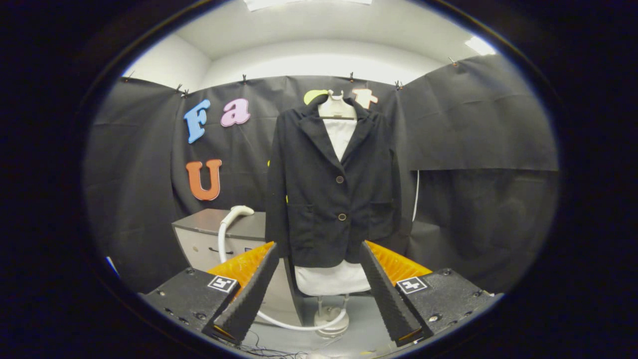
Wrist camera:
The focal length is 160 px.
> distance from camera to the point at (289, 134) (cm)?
49 centimeters.
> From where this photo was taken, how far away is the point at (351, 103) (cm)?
54 centimeters.
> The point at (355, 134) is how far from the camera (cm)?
49 centimeters.
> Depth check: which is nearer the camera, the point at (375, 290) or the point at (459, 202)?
The point at (375, 290).
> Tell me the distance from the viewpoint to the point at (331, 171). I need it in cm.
48 centimeters.
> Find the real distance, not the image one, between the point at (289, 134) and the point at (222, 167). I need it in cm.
65 centimeters.
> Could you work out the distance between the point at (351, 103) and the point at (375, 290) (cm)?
63 centimeters.
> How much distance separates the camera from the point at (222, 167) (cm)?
86 centimeters.
